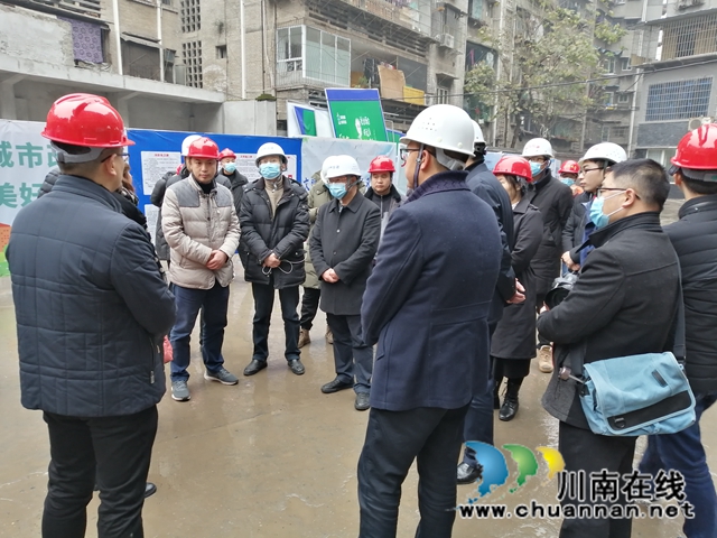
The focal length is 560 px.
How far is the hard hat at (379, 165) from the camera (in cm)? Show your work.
Edge pixels: (368, 170), (395, 168)
Real size ≈ 20.6 cm
Size in pixels = √((395 − 368)² + (170 − 168)²) = 27 px
Distance = focal length × real size ÷ size in pixels = 560 × 20.6 ÷ 27 = 427.3 cm
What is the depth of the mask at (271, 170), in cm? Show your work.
Edge pixels: (259, 171), (280, 171)
Real size ≈ 15.9 cm
Size in pixels = 280 − 259 = 21 px
Distance = focal length × real size ÷ size in pixels = 560 × 15.9 ÷ 21 = 424.0 cm
